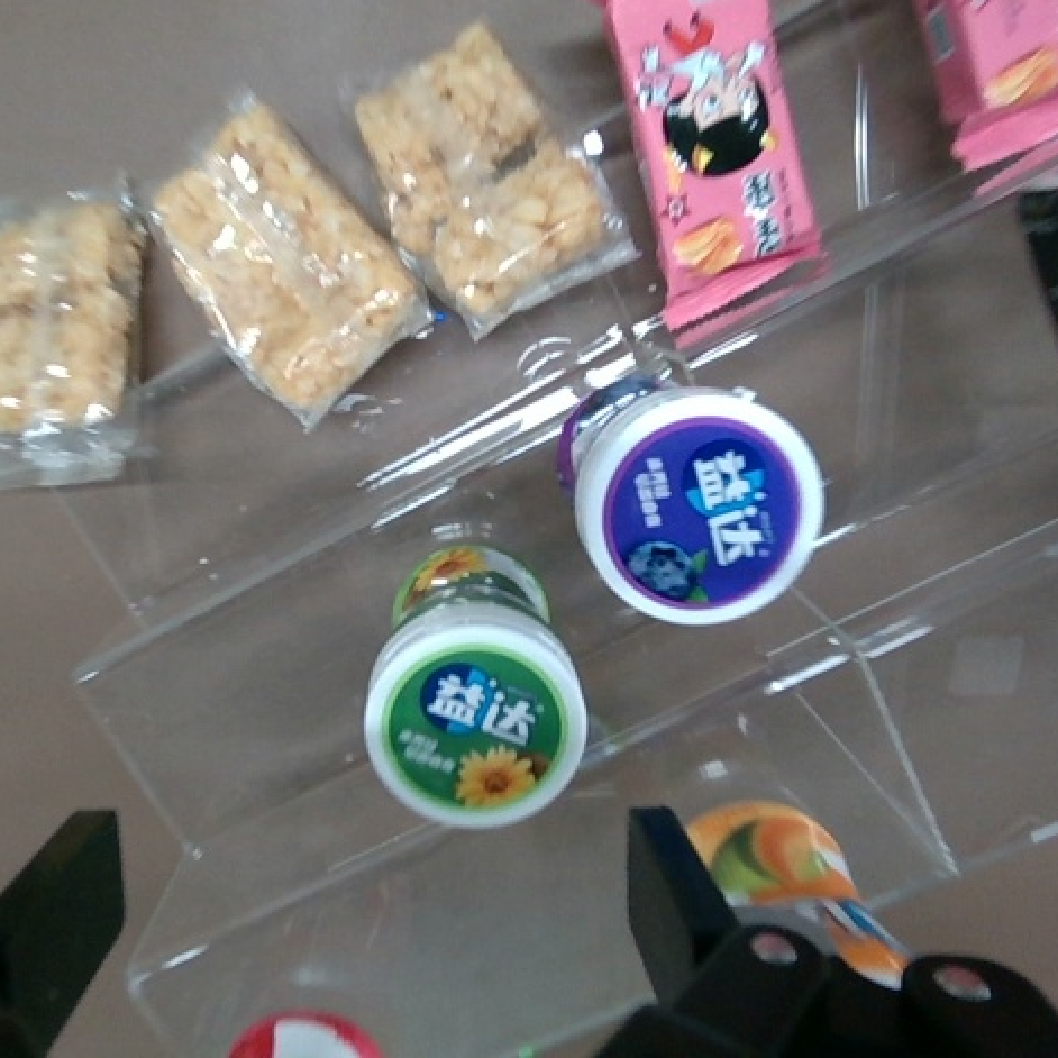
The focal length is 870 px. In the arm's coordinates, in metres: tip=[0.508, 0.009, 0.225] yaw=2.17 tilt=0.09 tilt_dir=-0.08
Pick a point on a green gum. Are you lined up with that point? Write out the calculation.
Green gum: pixel (475, 717)
Spot straight below the gripper: (411, 691)
Offset right in the picture ≈ 0.016 m
Offset up in the picture ≈ -0.006 m
Picture right, in the arm's axes = (cos(yaw), sin(yaw)) = (cos(2.17), sin(2.17)) = (-0.564, 0.826)
Picture up, in the arm's axes = (-sin(yaw), cos(yaw)) = (-0.826, -0.564)
Move = offset right × picture right + offset up × picture up = 0.016 × (-0.564, 0.826) + (-0.006) × (-0.826, -0.564) = (-0.004, 0.017) m
New position = tip + move = (0.508, 0.009) + (-0.004, 0.017) = (0.504, 0.026) m
Length of the move = √((-0.004)² + 0.017²) = 0.017 m
Lined up (within 0.02 m)? 0.017 < 0.02, so yes
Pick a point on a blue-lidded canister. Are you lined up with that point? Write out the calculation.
Blue-lidded canister: pixel (697, 504)
Spot straight below the gripper: (411, 691)
Offset right in the picture ≈ 0.067 m
Offset up in the picture ≈ 0.046 m
Picture right, in the arm's axes = (cos(yaw), sin(yaw)) = (cos(2.17), sin(2.17)) = (-0.564, 0.826)
Picture up, in the arm's axes = (-sin(yaw), cos(yaw)) = (-0.826, -0.564)
Move = offset right × picture right + offset up × picture up = 0.067 × (-0.564, 0.826) + 0.046 × (-0.826, -0.564) = (-0.076, 0.029) m
New position = tip + move = (0.508, 0.009) + (-0.076, 0.029) = (0.432, 0.038) m
Length of the move = √((-0.076)² + 0.029²) = 0.081 m
Lined up (within 0.02 m)? 0.081 ≥ 0.02, so no
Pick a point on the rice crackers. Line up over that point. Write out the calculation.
Rice crackers: pixel (288, 254)
Spot straight below the gripper: (411, 691)
Offset right in the picture ≈ -0.054 m
Offset up in the picture ≈ 0.117 m
Picture right, in the arm's axes = (cos(yaw), sin(yaw)) = (cos(2.17), sin(2.17)) = (-0.564, 0.826)
Picture up, in the arm's axes = (-sin(yaw), cos(yaw)) = (-0.826, -0.564)
Move = offset right × picture right + offset up × picture up = -0.054 × (-0.564, 0.826) + 0.117 × (-0.826, -0.564) = (-0.066, -0.111) m
New position = tip + move = (0.508, 0.009) + (-0.066, -0.111) = (0.442, -0.102) m
Length of the move = √((-0.066)² + (-0.111)²) = 0.129 m
Lined up already (within 0.02 m)? 0.129 ≥ 0.02, so no
